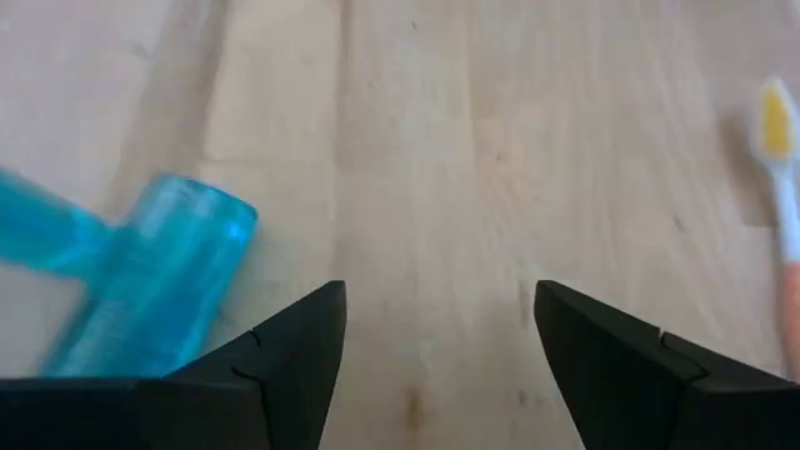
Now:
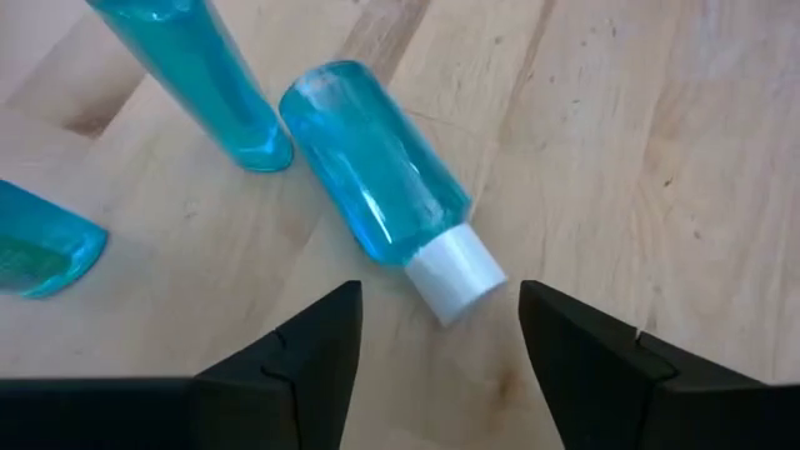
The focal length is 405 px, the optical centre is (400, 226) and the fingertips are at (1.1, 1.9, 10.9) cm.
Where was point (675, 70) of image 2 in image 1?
[477, 51]
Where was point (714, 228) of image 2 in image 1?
[548, 189]
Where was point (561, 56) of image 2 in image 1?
[373, 62]
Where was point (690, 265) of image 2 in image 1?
[539, 230]
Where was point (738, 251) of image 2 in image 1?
[573, 205]
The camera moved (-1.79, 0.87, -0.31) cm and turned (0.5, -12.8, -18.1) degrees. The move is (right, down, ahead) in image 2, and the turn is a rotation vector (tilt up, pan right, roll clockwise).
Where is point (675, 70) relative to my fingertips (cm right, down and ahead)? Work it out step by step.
In image 1: (477, 51)
Lens distortion: small
Without the rotation = (477, 51) rotated by (-0.5, 12.8, 18.1) degrees = (631, 90)
Disparity in x = 631 - 675 = -44 px
Pixels from centre = 631 - 400 = 231 px
Depth = (focal length * move right - pixels from centre * move ahead) / disparity = (405 * (-1.79) - 231 * (-0.31)) / (-44) = (-724.95 - (-71.61)) / (-44) = -653.34 / (-44) = 14.8 cm
Right of the camera: about 10.2 cm
Down from the camera: about -5.8 cm
From the fingertips = (right, down, depth) - fingertips = (10.2, -5.8, 14.8) - (1.1, 1.9, 10.9) = (9.1, -7.7, 3.9) cm
If I closed now, would that point be between the fingertips? no
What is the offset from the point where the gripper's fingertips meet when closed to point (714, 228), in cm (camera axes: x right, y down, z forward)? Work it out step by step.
In image 1: (548, 189)
Lens distortion: small
Without the rotation = (548, 189) rotated by (-0.5, 12.8, 18.1) degrees = (665, 257)
Disparity in x = 665 - 714 = -49 px
Pixels from centre = 665 - 400 = 265 px
Depth = (focal length * move right - pixels from centre * move ahead) / disparity = (405 * (-1.79) - 265 * (-0.31)) / (-49) = (-724.95 - (-82.15)) / (-49) = -642.8 / (-49) = 13.1 cm
Right of the camera: about 10.3 cm
Down from the camera: about 0.0 cm
From the fingertips = (right, down, depth) - fingertips = (10.3, 0.0, 13.1) - (1.1, 1.9, 10.9) = (9.2, -1.9, 2.2) cm
If I closed now, would that point be between the fingertips? no
